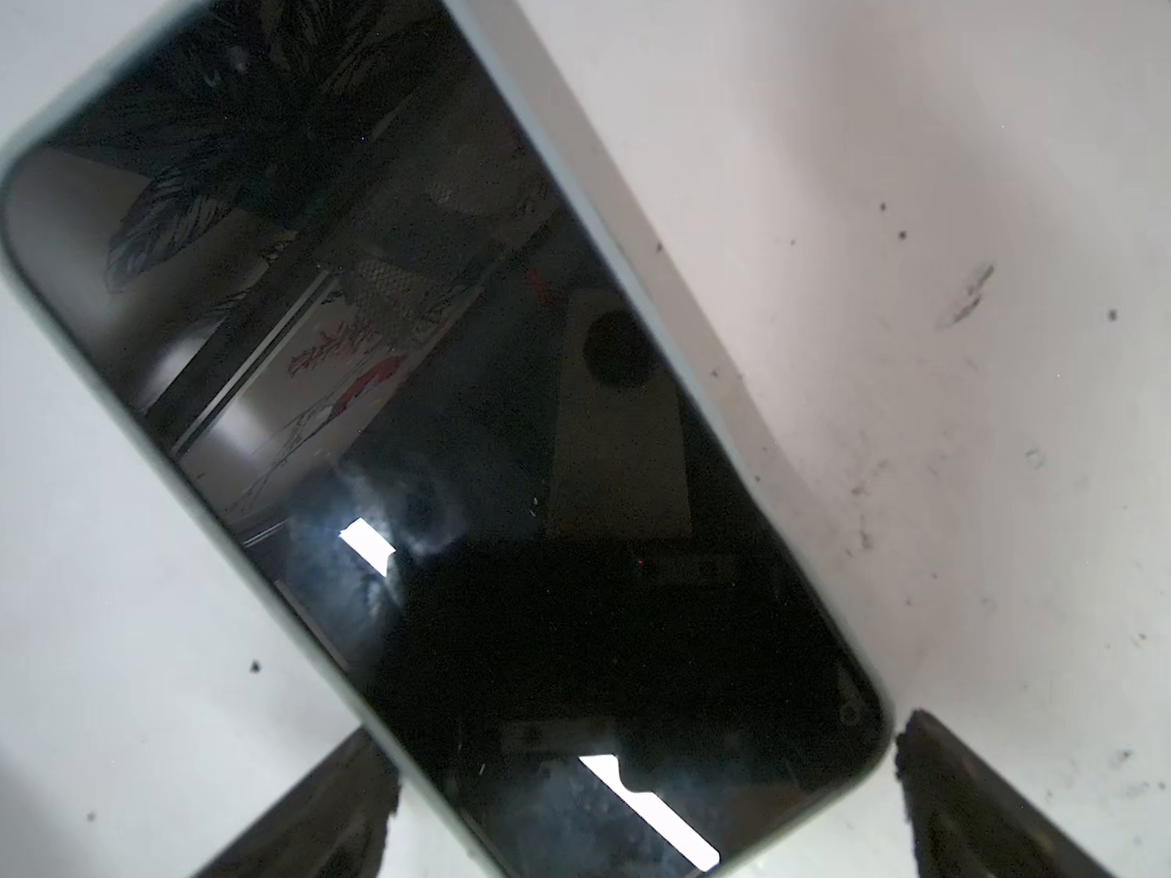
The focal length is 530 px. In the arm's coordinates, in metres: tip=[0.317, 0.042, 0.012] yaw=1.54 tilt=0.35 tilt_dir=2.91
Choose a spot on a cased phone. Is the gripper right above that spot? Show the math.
Cased phone: pixel (427, 435)
Spot straight below the gripper: (641, 742)
Offset right in the image ≈ -0.035 m
Offset up in the image ≈ 0.052 m
Image right, in the arm's axes = (cos(yaw), sin(yaw)) = (cos(1.54), sin(1.54)) = (0.031, 1.000)
Image up, in the arm's axes = (-sin(yaw), cos(yaw)) = (-1.000, 0.031)
Move = offset right * image right + offset up * image up = -0.035 * (0.031, 1.000) + 0.052 * (-1.000, 0.031) = (-0.053, -0.033) m
Goal = tip + move = (0.317, 0.042) + (-0.053, -0.033) = (0.264, 0.009) m
Length of the move = sqrt((-0.053)^2 + (-0.033)^2) = 0.062 m
Lined up (within 0.02 m)? 0.062 >= 0.02, so no
